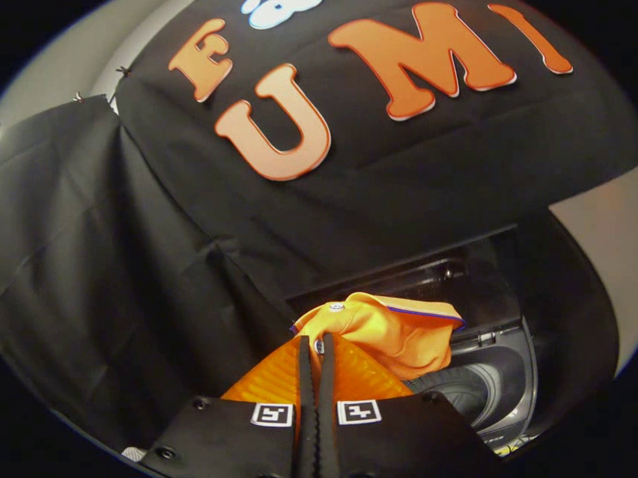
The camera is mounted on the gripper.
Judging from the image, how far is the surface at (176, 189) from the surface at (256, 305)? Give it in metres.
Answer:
0.554 meters
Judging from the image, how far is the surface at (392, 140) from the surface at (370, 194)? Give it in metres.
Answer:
0.173 meters
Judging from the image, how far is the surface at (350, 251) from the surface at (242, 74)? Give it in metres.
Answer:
0.696 meters
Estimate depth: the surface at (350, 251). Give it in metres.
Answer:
0.758 meters
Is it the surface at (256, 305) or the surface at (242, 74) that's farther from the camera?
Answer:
the surface at (256, 305)
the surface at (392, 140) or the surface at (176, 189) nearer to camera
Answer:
the surface at (392, 140)
